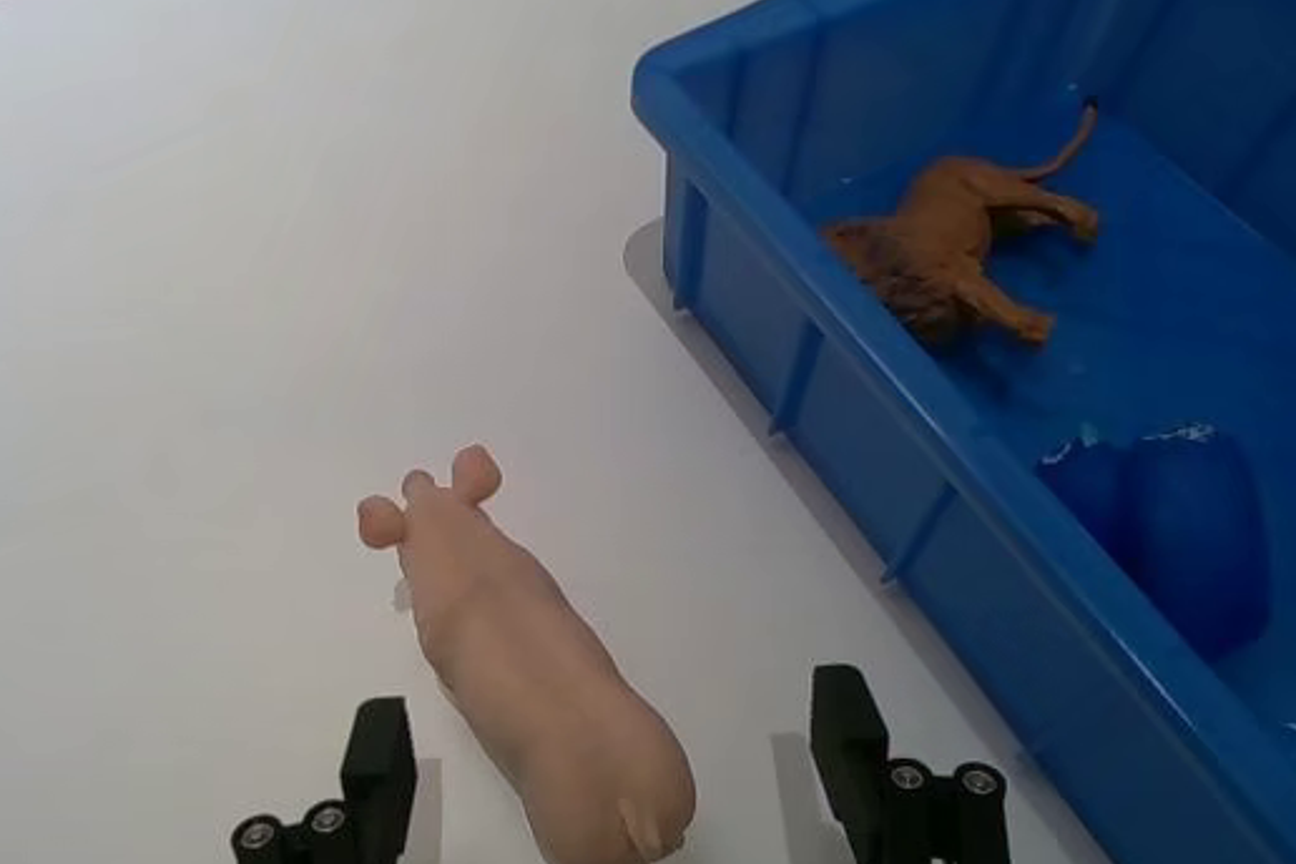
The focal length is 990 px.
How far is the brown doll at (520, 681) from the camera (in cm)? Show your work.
Actual size ≈ 2.6 cm
Edge pixels: (465, 714), (597, 636)
Size in pixels = √((597 - 465)² + (714 - 636)²) = 153 px
Depth = focal length × actual size / size in pixels = 990 × 2.6 / 153 = 16.8 cm
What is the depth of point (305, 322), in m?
0.276
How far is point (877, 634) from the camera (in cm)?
22.6
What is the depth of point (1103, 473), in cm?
21.1
